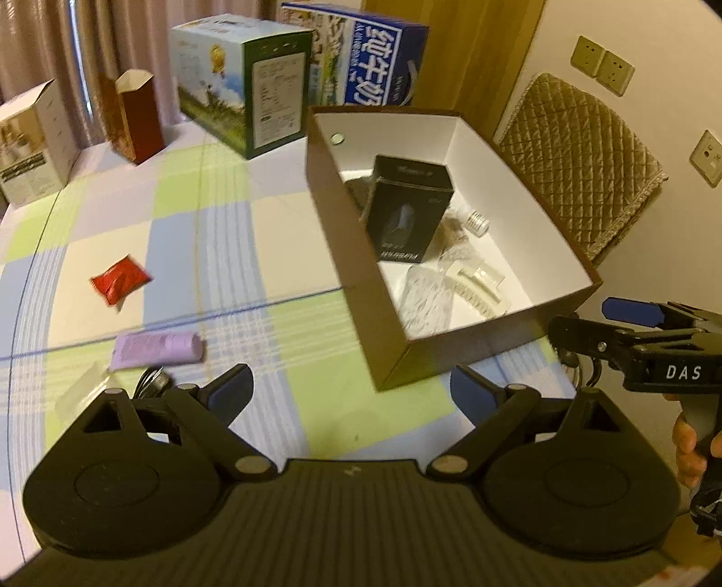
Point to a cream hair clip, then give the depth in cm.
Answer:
[473,288], 36.8 cm

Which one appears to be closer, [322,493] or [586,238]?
[322,493]

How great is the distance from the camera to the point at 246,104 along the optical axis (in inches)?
16.17

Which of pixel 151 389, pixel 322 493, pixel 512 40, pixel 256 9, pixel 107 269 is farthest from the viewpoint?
pixel 256 9

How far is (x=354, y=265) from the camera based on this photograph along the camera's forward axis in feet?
1.024

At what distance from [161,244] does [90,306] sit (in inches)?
4.84

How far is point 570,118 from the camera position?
59.1 cm

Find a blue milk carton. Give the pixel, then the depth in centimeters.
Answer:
[361,58], 46.1 centimeters

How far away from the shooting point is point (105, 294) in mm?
303

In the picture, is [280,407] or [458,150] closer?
[280,407]

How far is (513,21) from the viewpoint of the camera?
1.861 ft

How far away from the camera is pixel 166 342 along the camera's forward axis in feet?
0.942

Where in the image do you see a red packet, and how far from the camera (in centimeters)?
[120,279], 31.4 centimeters

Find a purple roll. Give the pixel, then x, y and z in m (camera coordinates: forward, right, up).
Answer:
[157, 350], at (0.284, -0.190, -0.061)

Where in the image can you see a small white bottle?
(476, 220)

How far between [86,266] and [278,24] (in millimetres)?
455

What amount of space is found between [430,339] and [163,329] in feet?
0.888

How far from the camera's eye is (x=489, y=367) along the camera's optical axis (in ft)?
1.129

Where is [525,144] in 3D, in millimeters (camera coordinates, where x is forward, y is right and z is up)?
(724, 437, 366)

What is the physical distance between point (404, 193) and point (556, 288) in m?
0.219

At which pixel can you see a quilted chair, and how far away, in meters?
(581, 158), 0.595 meters

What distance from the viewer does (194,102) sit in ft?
1.642

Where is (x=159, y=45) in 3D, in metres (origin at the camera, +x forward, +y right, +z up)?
(0.877, -0.742, 0.929)
